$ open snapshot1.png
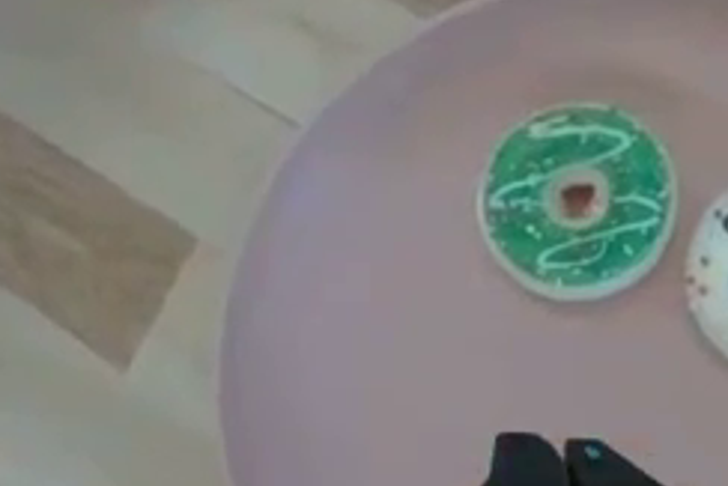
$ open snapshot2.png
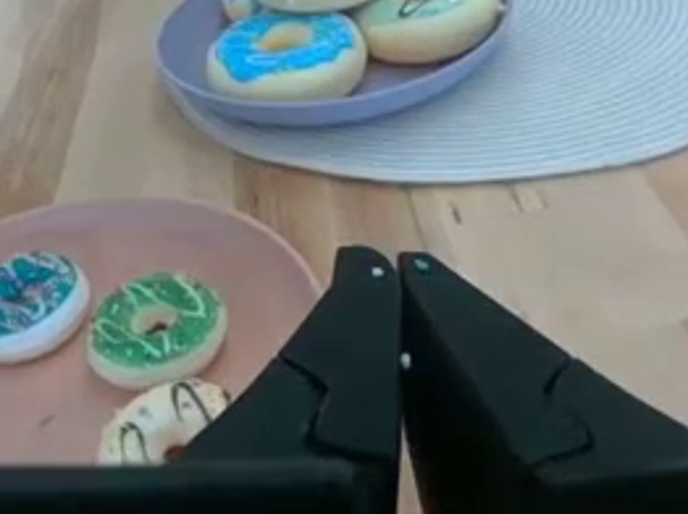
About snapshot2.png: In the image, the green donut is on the left.
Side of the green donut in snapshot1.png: right.
